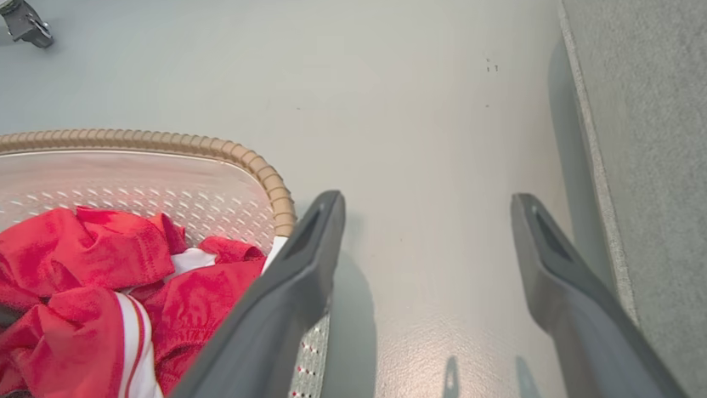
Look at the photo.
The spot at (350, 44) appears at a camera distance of 47 centimeters.
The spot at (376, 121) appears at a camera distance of 41 centimeters.
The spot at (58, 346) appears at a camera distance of 27 centimeters.
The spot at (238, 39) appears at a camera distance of 52 centimeters.
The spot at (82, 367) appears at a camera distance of 27 centimeters.
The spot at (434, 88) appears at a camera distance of 42 centimeters.
